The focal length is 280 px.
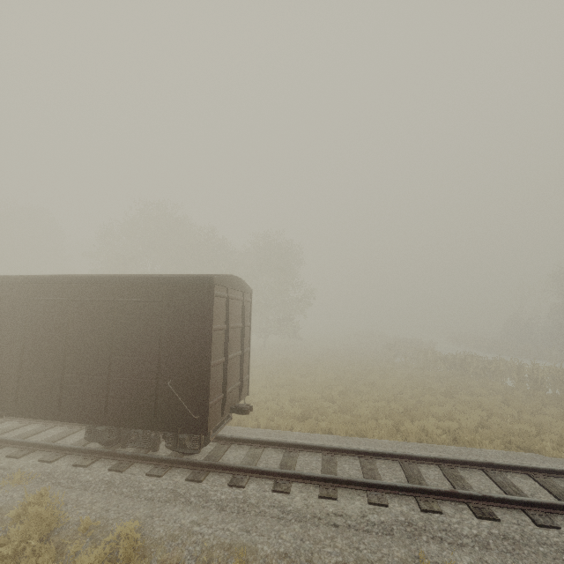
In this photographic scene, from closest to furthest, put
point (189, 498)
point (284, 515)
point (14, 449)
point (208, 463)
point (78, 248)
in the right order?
point (284, 515) → point (189, 498) → point (208, 463) → point (14, 449) → point (78, 248)

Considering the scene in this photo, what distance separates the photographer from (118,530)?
4.87m

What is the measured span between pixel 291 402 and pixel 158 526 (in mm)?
10038

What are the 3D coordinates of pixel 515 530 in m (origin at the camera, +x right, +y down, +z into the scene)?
(4.39, 4.67, 5.31)

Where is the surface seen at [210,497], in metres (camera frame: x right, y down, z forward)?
(-1.57, 4.70, 6.15)

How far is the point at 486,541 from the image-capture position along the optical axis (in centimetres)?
513

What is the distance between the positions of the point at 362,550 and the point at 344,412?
816 cm

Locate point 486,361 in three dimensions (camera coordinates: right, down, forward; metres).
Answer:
(15.72, 6.12, 21.64)

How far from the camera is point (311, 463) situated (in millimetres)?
7559

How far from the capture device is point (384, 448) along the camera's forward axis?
8.84 m

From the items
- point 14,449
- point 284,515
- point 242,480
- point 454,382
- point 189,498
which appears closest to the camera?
point 284,515

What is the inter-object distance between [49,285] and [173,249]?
2333 cm

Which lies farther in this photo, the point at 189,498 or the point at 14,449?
the point at 14,449

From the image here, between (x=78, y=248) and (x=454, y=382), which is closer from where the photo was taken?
(x=454, y=382)

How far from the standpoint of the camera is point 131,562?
15.5ft

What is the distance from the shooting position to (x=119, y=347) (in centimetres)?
707

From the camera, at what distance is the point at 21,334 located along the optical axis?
7.59m

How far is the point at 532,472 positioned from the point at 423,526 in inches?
159

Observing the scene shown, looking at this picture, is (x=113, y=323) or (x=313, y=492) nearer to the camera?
(x=313, y=492)

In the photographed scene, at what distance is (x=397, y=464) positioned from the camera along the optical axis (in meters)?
7.56

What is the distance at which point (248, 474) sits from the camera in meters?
6.81

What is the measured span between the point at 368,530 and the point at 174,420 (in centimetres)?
460
